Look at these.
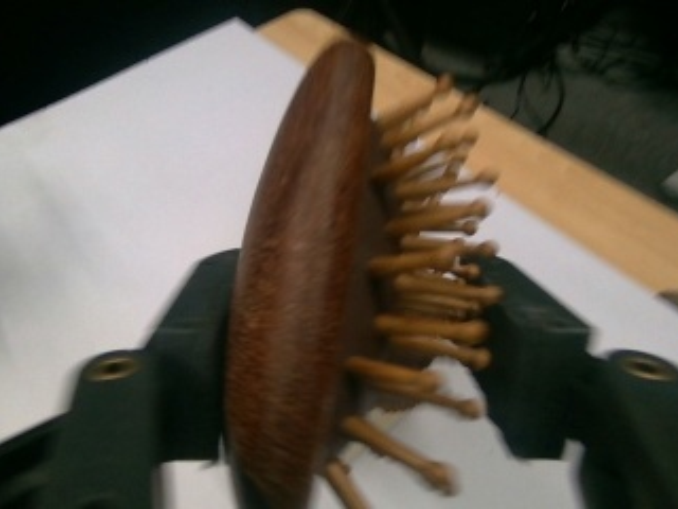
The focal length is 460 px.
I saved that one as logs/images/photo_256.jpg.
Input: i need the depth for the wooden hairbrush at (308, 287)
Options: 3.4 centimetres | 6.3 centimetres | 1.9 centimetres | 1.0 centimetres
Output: 6.3 centimetres
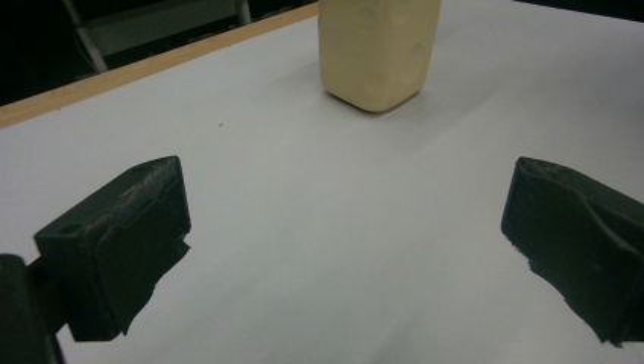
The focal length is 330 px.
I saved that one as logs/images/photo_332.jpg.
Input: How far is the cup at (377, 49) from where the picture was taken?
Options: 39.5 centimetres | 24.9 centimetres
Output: 24.9 centimetres
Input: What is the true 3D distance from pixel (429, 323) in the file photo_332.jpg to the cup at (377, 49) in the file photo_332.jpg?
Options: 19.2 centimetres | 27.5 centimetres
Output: 19.2 centimetres
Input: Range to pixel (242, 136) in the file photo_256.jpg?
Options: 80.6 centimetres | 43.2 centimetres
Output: 43.2 centimetres
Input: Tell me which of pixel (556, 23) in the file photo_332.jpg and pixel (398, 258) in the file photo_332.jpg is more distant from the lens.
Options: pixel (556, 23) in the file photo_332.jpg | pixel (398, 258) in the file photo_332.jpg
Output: pixel (556, 23) in the file photo_332.jpg
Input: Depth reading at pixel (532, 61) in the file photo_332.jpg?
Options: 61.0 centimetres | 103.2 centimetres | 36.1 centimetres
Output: 36.1 centimetres
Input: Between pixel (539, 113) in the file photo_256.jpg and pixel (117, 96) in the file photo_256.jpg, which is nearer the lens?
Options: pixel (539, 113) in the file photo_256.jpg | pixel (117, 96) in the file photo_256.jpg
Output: pixel (117, 96) in the file photo_256.jpg
